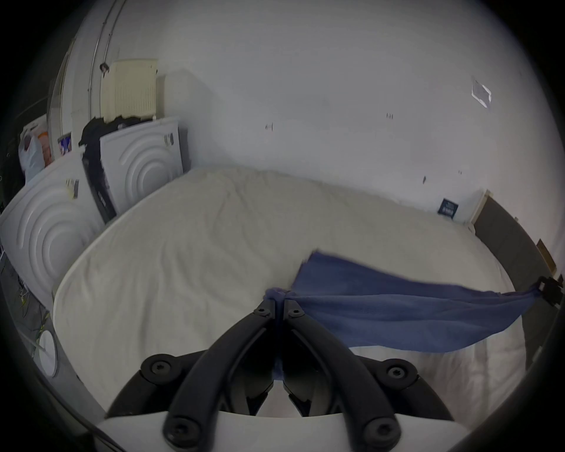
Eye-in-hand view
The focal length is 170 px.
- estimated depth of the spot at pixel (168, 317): 249mm
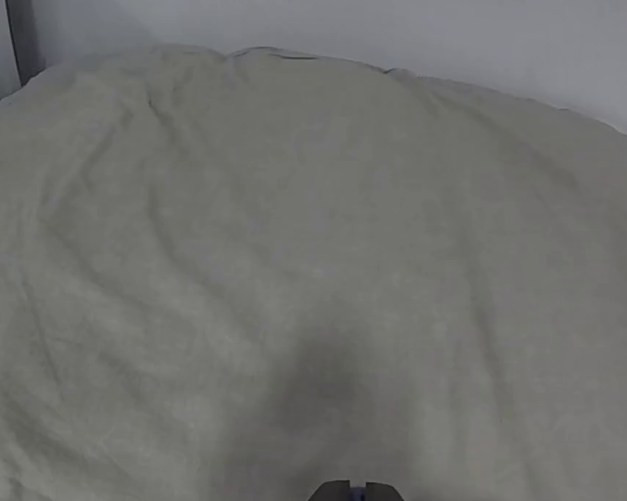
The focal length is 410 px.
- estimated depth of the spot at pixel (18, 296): 266mm
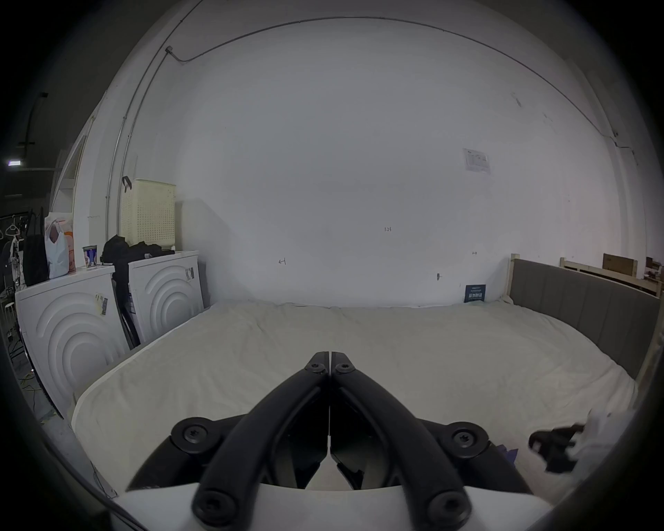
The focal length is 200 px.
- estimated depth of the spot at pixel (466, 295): 1126mm
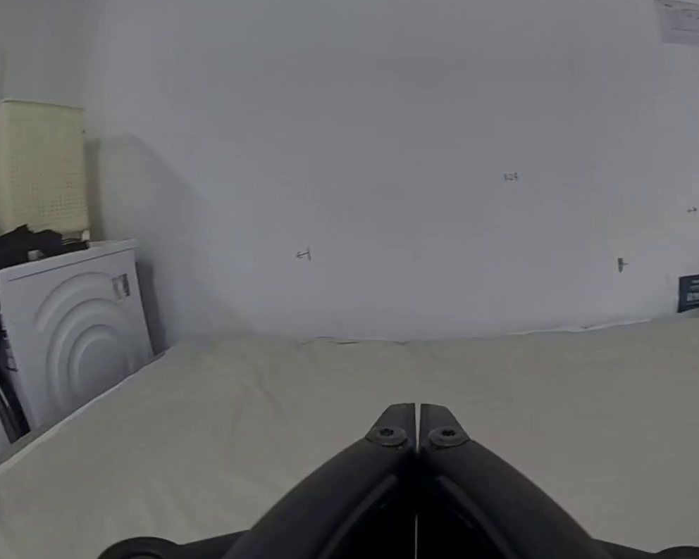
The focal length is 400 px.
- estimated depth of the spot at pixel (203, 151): 1275mm
